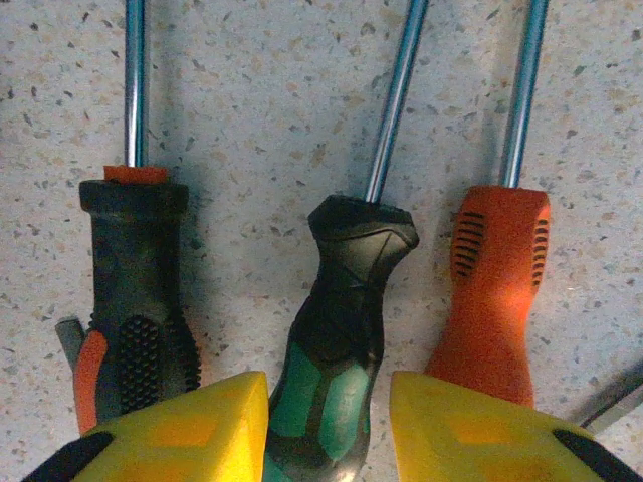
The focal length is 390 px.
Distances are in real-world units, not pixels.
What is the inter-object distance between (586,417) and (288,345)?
0.322ft

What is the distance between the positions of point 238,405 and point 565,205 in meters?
0.098

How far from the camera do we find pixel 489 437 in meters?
0.071

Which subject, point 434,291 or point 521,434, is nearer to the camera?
point 521,434

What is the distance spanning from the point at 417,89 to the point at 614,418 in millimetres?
116

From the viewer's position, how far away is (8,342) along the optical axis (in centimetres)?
12.4

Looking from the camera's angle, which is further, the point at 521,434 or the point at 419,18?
the point at 419,18

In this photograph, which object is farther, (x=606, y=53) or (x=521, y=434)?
(x=606, y=53)

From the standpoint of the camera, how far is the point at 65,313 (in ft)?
0.395

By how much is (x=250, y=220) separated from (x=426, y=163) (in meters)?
0.051

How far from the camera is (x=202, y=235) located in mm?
113

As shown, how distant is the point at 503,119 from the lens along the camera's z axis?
0.102 metres

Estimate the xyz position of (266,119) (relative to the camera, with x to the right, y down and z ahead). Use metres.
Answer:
(-0.015, -0.033, 0.105)

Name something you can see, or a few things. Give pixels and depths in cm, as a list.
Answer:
- orange-handled screwdriver [492,291]: 9.2 cm
- green-and-black-handled screwdriver [341,331]: 9.3 cm
- black-and-orange-handled screwdriver [132,291]: 9.4 cm

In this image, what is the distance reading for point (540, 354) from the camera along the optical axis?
11.8cm

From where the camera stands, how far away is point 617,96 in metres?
0.100

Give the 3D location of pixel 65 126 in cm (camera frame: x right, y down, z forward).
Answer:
(-7.1, -3.3, 10.7)

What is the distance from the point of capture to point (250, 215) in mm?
111
